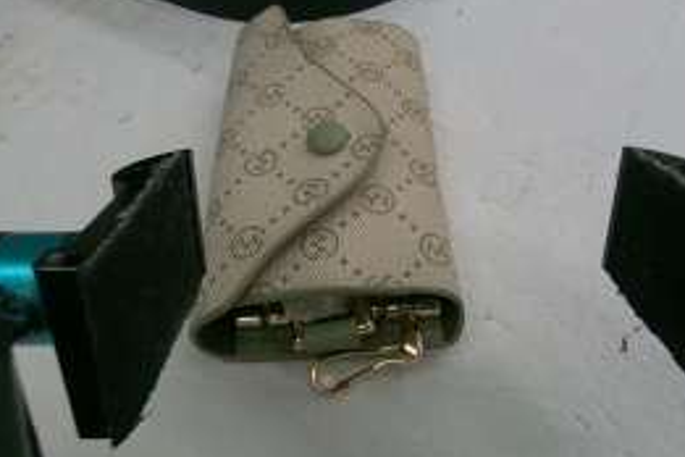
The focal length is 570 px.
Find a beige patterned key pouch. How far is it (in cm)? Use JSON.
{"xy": [329, 287], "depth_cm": 12.3}
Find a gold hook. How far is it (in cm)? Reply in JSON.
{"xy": [402, 353], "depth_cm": 13.4}
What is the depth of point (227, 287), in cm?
12.0
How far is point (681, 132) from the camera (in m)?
0.181
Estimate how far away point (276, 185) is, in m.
0.135
